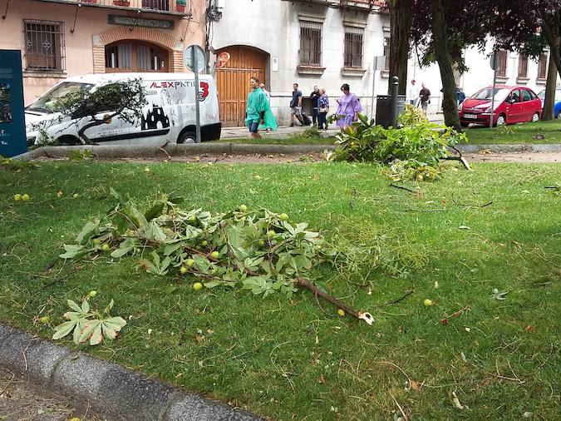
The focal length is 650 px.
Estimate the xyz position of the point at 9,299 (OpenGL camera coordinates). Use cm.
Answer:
(-184, -60, -444)

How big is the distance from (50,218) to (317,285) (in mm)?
2986

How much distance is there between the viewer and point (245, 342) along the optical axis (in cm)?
361

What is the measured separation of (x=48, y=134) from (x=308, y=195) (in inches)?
326

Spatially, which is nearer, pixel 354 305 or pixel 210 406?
pixel 210 406

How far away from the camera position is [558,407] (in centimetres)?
283

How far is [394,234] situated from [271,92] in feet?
76.8

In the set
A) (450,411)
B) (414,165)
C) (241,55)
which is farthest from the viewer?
(241,55)

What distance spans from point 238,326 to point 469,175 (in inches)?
206

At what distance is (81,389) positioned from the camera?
3594mm

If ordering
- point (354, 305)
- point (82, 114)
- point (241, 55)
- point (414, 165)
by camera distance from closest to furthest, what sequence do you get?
point (354, 305) < point (414, 165) < point (82, 114) < point (241, 55)

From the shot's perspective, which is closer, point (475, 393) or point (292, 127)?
point (475, 393)

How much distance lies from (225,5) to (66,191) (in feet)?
66.1

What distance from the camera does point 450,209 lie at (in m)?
5.89

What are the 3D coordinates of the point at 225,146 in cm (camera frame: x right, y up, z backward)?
(-106, 124, -1254)

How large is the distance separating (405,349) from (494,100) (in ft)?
81.9

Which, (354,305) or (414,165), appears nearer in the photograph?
(354,305)

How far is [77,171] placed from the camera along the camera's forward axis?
766 cm

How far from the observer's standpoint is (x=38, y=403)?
3601 millimetres

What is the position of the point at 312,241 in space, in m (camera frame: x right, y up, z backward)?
(0.23, -0.22, -4.54)

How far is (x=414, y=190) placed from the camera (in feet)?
22.5

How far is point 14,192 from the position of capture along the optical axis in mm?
6727

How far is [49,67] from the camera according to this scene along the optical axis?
2148 centimetres
